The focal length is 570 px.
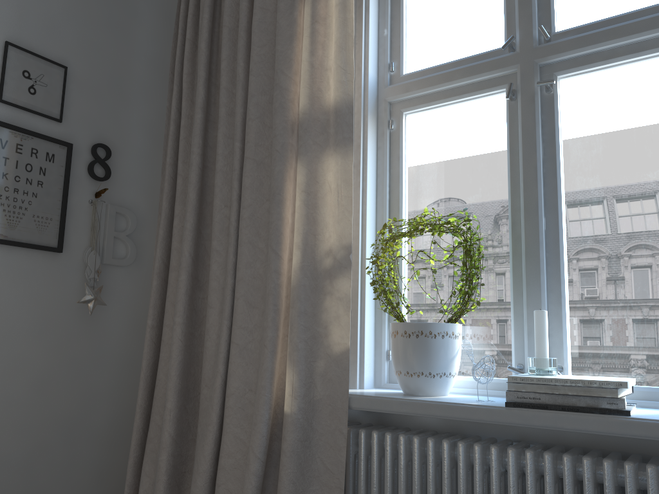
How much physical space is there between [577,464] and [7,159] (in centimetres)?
197

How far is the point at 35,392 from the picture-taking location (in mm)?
1988

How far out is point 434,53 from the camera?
6.56 ft

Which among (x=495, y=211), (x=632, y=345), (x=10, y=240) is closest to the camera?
(x=632, y=345)

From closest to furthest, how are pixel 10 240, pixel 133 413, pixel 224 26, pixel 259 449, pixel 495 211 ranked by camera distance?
pixel 259 449 < pixel 495 211 < pixel 10 240 < pixel 224 26 < pixel 133 413

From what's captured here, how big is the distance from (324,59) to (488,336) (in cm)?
102

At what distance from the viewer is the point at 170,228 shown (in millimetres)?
2115

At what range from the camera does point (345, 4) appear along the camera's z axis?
180 centimetres

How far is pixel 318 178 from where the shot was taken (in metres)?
1.77

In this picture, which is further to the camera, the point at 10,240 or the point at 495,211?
the point at 10,240

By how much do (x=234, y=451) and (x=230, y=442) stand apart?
30mm

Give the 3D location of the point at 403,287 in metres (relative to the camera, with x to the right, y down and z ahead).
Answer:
(0.25, 0.10, 1.93)

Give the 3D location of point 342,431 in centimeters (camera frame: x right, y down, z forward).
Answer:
(4, 50, 163)

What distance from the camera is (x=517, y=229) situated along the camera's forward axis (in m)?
1.72

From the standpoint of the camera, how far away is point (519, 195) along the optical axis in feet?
5.68

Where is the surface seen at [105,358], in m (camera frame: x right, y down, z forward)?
(-0.87, 0.39, 2.22)

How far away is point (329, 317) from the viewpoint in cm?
169

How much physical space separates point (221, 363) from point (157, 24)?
5.27 feet

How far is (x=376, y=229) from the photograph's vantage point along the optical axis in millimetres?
1974

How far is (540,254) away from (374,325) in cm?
58

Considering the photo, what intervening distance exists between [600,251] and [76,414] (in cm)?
186

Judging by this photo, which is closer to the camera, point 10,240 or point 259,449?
point 259,449

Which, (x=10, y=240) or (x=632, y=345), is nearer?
(x=632, y=345)
